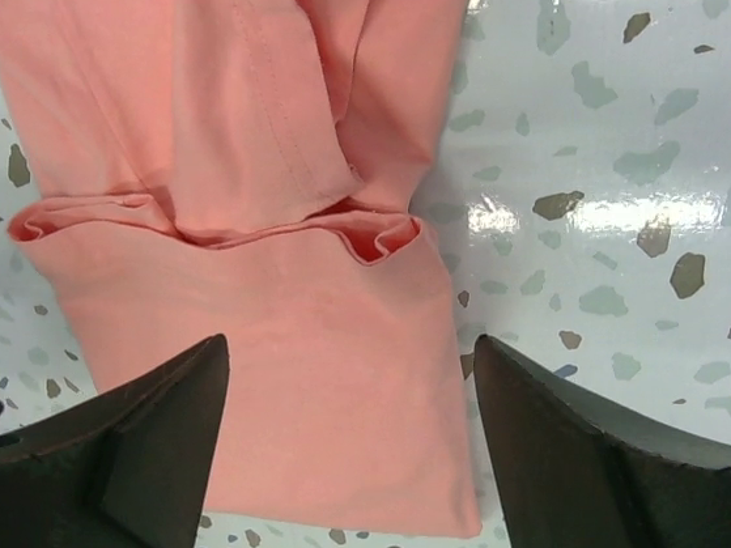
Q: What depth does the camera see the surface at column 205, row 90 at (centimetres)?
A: 19.3 cm from the camera.
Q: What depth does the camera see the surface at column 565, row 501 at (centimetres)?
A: 8.5 cm from the camera.
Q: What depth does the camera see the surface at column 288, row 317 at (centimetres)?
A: 25.4 cm from the camera.
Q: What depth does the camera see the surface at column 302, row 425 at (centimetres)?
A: 26.4 cm from the camera.
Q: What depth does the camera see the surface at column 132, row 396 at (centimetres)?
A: 9.4 cm from the camera.
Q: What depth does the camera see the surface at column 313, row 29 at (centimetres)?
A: 18.8 cm from the camera.
